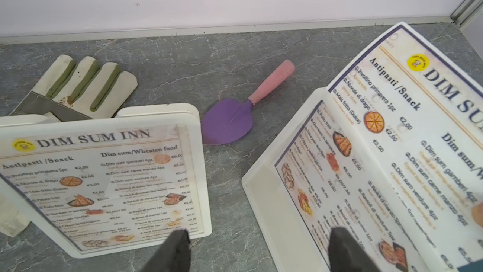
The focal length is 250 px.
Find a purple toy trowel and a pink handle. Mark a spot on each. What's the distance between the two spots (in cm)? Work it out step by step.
Purple toy trowel: pixel (227, 122), depth ≈ 42.6 cm
Pink handle: pixel (282, 73), depth ≈ 46.2 cm
Offset across the image ≈ 12.7 cm
Depth offset = 46.2 - 42.6 = 3.6 cm
Distance = sqrt(offset across the image^2 + depth offset^2) = sqrt(12.7^2 + 3.6^2) = 13.2 cm
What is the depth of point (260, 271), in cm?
33.1
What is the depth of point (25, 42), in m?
0.463
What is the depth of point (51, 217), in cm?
24.3
